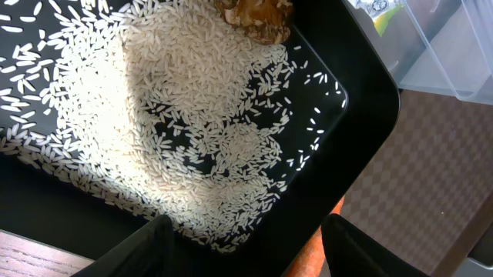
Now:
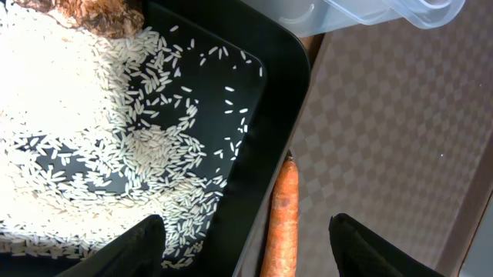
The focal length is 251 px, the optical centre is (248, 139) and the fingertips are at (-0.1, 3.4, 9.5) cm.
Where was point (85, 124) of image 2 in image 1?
[205, 105]
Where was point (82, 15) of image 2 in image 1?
[247, 19]
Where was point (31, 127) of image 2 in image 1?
[163, 95]
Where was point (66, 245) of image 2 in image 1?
[147, 207]
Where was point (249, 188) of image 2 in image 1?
[300, 198]
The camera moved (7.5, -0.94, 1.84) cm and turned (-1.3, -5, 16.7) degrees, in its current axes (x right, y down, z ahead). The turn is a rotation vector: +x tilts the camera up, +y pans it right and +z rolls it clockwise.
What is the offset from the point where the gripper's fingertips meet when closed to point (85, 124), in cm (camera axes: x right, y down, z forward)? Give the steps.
Same point in image 1: (205, 105)
Lens distortion: small
Without the rotation = (205, 105) rotated by (1.3, 5, -16.7) degrees = (218, 110)
Shift in x = 218 - 85 = 133 px
Pixels from centre = 218 - 248 = -30 px
Depth = (focal length * move right - pixels from centre * move ahead) / shift = (251 * 7.5 - (-30) * 1.84) / 133 = (1882.5 - (-55.2)) / 133 = 1937.7 / 133 = 14.6 cm
Right of the camera = (x - centre x) * depth / focal length = (85 - 248) * 14.6 / 251 = -9.5 cm
Down from the camera = (y - centre y) * depth / focal length = (124 - 139) * 14.6 / 251 = -0.9 cm
Offset = (right, down, depth) - fingertips = (-9.5, -0.9, 14.6) - (-0.1, 3.4, 9.5) = (-9.4, -4.3, 5.1) cm
If I closed now, would that point be between the fingertips? no
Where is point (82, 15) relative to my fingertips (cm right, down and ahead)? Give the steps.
Same point in image 1: (247, 19)
Lens distortion: small
Without the rotation = (247, 19) rotated by (1.3, 5, -16.7) degrees = (233, 15)
Shift in x = 233 - 82 = 151 px
Pixels from centre = 233 - 248 = -15 px
Depth = (focal length * move right - pixels from centre * move ahead) / shift = (251 * 7.5 - (-15) * 1.84) / 151 = (1882.5 - (-27.6)) / 151 = 1910.1 / 151 = 12.6 cm
Right of the camera = (x - centre x) * depth / focal length = (82 - 248) * 12.6 / 251 = -8.3 cm
Down from the camera = (y - centre y) * depth / focal length = (15 - 139) * 12.6 / 251 = -6.2 cm
Offset = (right, down, depth) - fingertips = (-8.3, -6.2, 12.6) - (-0.1, 3.4, 9.5) = (-8.2, -9.6, 3.1) cm
If I closed now, would that point be between the fingertips? no
